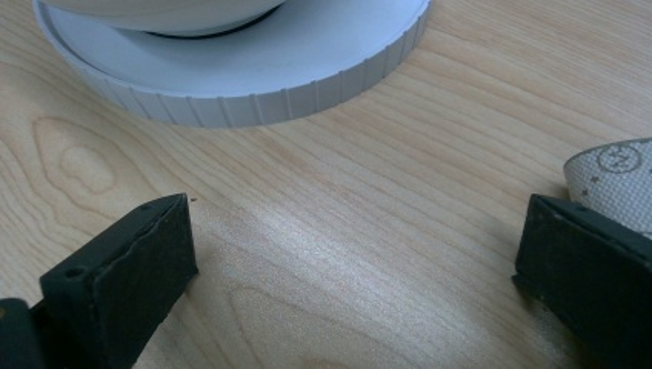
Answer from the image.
Estimate the distance that separates the spot at pixel (54, 254) and the spot at pixel (485, 211). Report lengths in cm. Round it. Return JSON.
Answer: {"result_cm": 13}
Which of the spot at pixel (265, 36) and the spot at pixel (160, 243) is at the front, depth-wise? Return JSON.
Answer: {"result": "spot at pixel (160, 243)"}
What's the camera depth reading for the spot at pixel (485, 211) in cm? Round it. Return JSON.
Answer: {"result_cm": 10}
I'm checking: the spot at pixel (54, 254) further than 7 cm from the camera? Return JSON.
Answer: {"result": true}
For the log: distance between the spot at pixel (586, 211) and the spot at pixel (265, 36) in cm? Round it. Return JSON.
Answer: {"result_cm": 11}
I'd like to know the distance between the spot at pixel (160, 243) and the spot at pixel (540, 177). Report lengths in cm. Round it. Return JSON.
Answer: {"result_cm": 11}
More than 9.6 cm between the camera and the spot at pixel (311, 17)? Return JSON.
Answer: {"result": true}
I'd like the distance from the camera to the spot at pixel (540, 177). Report lengths in cm. Round it. Return JSON.
Answer: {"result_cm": 11}
